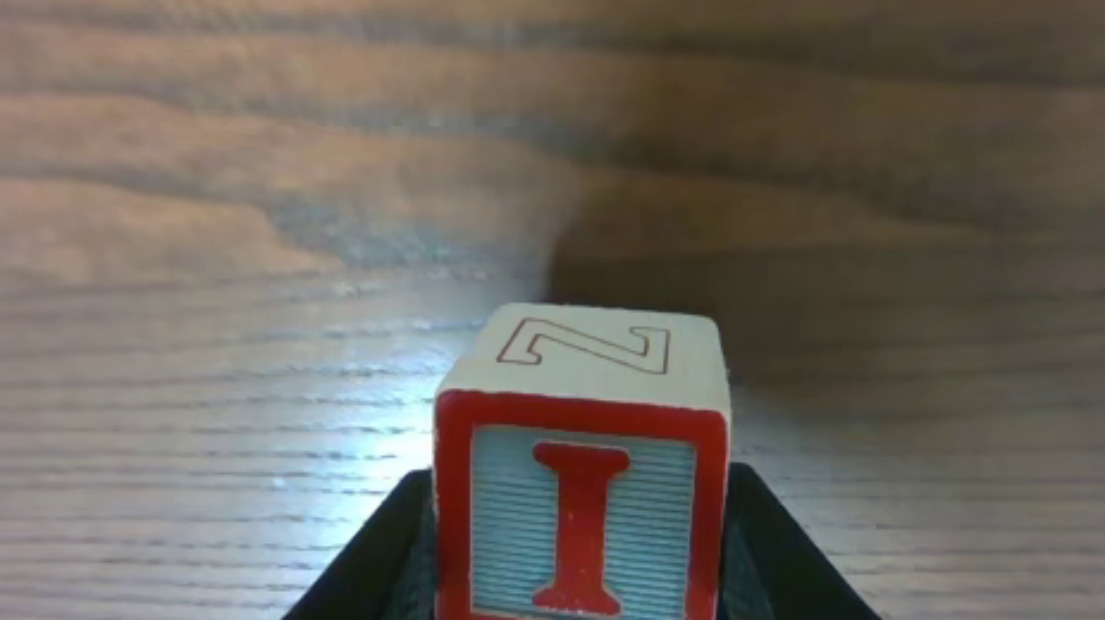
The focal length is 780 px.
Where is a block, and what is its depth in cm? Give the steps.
Pixel: (583, 397)
Opposite edges: (435, 471), (723, 493)
Size in the image = √((723 − 435)² + (493 − 471)²) = 289 px
Physical size ≈ 3.0 cm
Distance from the camera = focal length × physical size ÷ size in the image = 780 × 3.0 ÷ 289 = 8.1 cm
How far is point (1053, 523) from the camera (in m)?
0.113
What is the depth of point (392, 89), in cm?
12.0
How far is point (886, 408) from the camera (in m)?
0.115
